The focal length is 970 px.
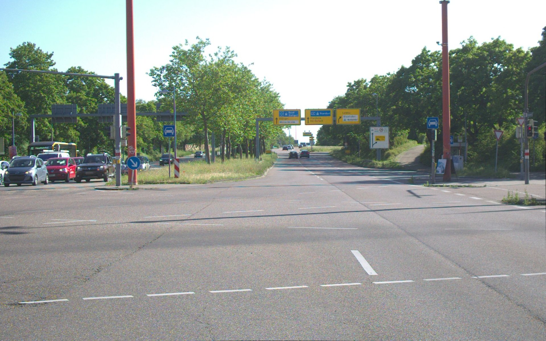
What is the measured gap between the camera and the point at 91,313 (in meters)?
9.67

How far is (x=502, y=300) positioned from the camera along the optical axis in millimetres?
10599

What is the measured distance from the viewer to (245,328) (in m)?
8.86

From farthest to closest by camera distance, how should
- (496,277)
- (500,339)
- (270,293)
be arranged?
(496,277), (270,293), (500,339)

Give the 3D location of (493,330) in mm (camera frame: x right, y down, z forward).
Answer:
(1991, 1451, 8730)

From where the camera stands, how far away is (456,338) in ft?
27.7

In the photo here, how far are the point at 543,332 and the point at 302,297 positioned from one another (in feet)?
9.82

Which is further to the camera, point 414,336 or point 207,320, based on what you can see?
point 207,320

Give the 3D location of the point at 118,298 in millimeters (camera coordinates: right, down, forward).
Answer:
(-1665, 1426, 10622)

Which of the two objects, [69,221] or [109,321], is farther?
[69,221]

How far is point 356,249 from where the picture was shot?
1577cm

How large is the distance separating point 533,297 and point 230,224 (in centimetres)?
1095

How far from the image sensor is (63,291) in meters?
11.2

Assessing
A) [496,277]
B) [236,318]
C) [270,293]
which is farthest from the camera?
[496,277]

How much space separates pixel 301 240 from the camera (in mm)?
17266

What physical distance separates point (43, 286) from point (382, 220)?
12.2 meters

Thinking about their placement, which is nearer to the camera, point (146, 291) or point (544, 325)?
point (544, 325)

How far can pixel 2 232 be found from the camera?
1902 cm

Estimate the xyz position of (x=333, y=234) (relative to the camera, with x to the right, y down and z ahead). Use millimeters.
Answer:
(1196, 1282, 18612)

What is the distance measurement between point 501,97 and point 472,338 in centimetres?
6786

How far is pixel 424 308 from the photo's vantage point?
394 inches

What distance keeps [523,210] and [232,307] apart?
1784cm

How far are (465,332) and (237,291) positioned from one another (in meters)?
3.30
